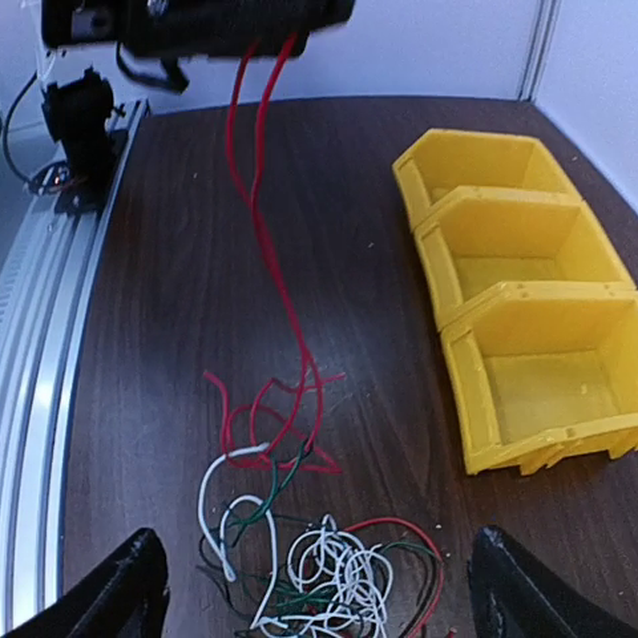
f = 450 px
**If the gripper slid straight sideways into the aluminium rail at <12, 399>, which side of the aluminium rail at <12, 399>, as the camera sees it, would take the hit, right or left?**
right

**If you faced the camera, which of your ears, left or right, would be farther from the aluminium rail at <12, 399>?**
left

